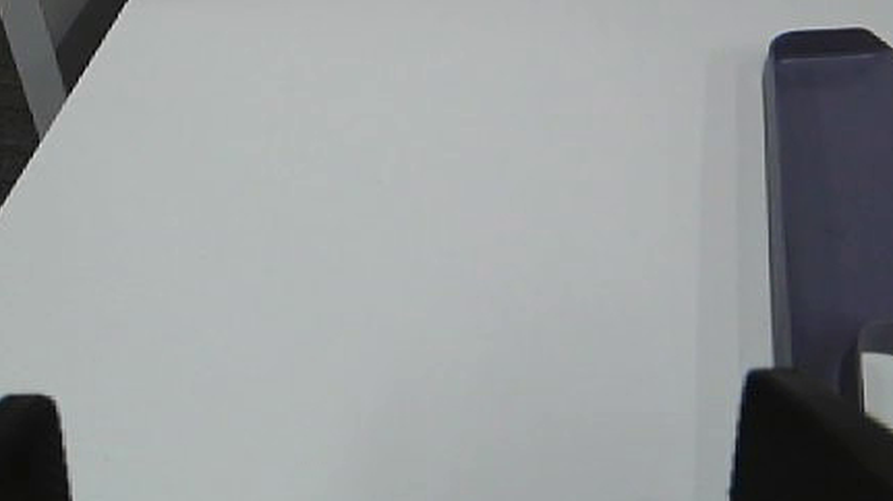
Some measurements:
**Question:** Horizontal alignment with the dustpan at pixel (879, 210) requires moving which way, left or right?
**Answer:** right

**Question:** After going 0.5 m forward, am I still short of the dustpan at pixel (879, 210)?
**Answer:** nope

